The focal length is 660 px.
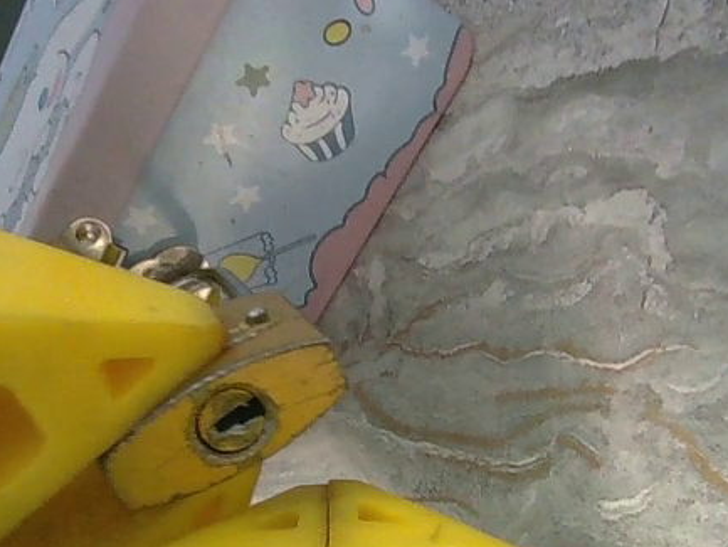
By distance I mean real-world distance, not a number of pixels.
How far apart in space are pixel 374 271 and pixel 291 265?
0.066 ft

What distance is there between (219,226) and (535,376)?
0.074 m

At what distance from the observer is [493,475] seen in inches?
4.72

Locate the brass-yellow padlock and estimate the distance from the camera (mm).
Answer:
(226,401), 76 mm

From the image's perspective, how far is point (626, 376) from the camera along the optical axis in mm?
108

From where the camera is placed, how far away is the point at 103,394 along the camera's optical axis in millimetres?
67

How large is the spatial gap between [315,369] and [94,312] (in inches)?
1.04

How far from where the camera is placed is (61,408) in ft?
0.209

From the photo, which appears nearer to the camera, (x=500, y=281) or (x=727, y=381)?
(x=727, y=381)

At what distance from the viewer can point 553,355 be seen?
0.118m

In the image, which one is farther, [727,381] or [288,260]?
[288,260]

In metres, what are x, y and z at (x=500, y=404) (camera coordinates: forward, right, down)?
(0.123, 0.025, 0.024)

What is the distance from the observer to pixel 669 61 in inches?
4.64

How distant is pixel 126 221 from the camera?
5.46 inches

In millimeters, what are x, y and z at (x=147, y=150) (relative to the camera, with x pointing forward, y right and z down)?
(135, -46, -26)

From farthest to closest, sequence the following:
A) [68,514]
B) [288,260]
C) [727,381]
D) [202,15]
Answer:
[288,260] > [202,15] > [727,381] > [68,514]

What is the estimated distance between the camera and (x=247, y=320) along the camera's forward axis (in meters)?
0.083

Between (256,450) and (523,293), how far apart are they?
0.066 m
